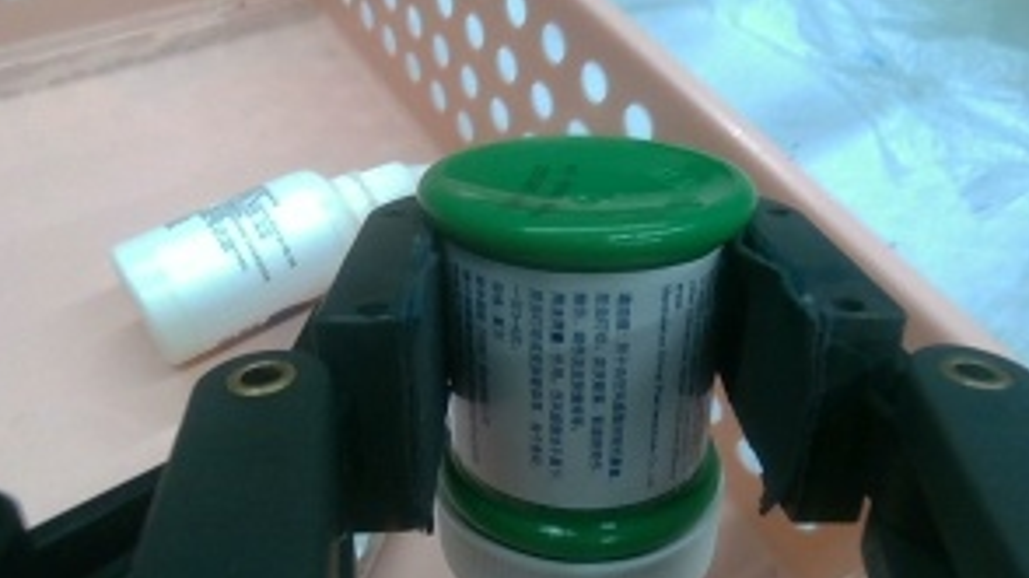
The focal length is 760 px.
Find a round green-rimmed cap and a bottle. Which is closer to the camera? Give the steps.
Round green-rimmed cap: at (582, 204), depth ~ 9.1 cm
Bottle: at (243, 260), depth ~ 17.4 cm
Compare the depths: 9.1 < 17.4
Closer to the camera: round green-rimmed cap
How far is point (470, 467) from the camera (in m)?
0.101
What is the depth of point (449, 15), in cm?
20.1
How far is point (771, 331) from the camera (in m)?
0.083
